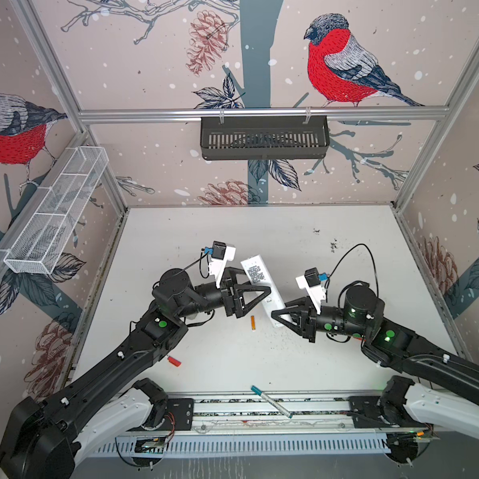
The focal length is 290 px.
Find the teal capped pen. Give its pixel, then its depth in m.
(252, 388), 0.787 m
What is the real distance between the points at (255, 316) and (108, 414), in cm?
48.3
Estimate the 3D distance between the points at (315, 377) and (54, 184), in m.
0.906
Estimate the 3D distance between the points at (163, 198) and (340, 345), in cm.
90.3
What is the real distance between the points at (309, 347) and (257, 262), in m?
0.383
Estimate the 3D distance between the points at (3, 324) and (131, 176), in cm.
68.7
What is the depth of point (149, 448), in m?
0.731
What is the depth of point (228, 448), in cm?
70.8
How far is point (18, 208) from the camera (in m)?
0.740
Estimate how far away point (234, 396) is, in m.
0.796
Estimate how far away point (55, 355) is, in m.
0.861
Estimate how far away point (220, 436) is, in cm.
72.0
